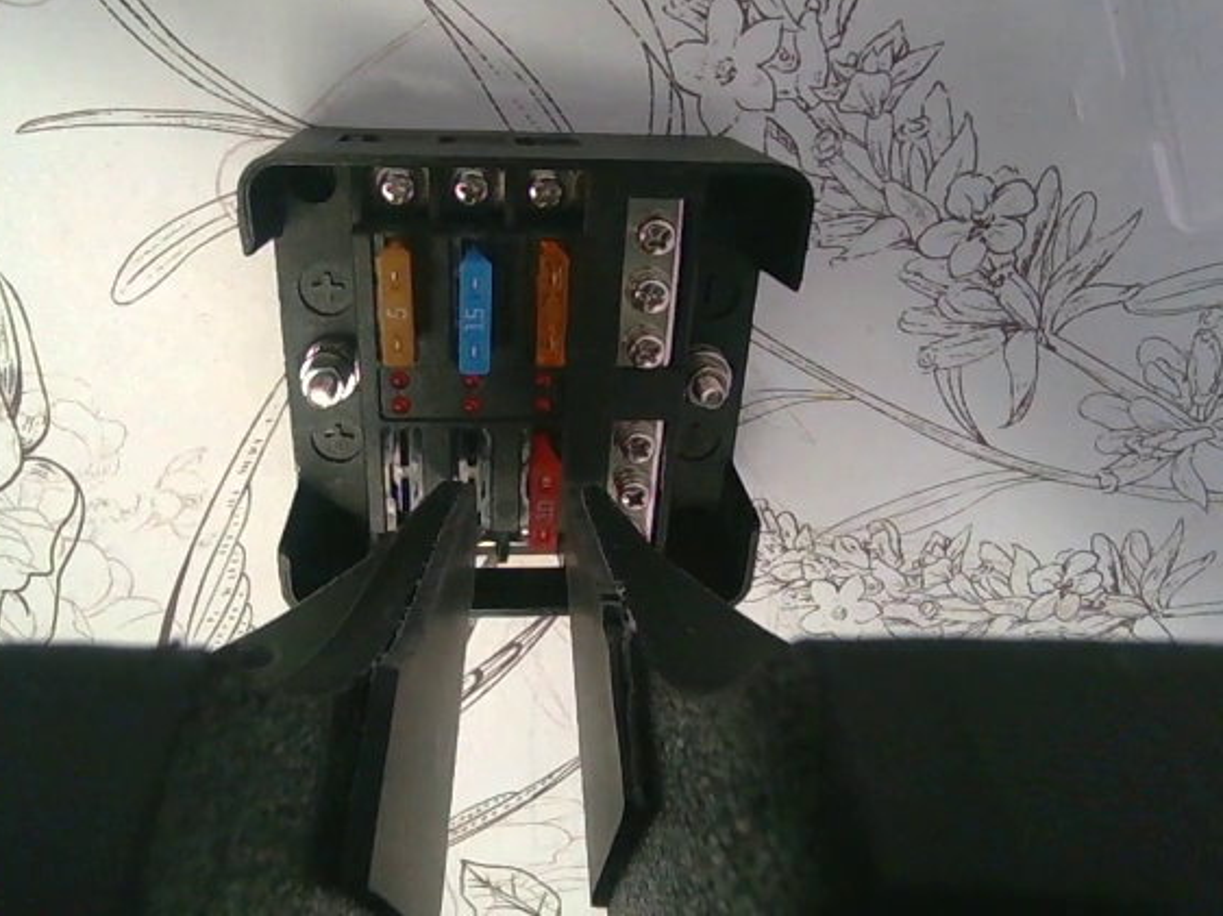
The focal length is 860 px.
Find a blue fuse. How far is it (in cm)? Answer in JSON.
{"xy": [475, 268], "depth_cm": 13.3}
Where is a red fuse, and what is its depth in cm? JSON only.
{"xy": [542, 479], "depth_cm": 15.7}
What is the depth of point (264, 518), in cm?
18.8
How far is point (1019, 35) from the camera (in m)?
0.155
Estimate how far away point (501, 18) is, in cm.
14.9
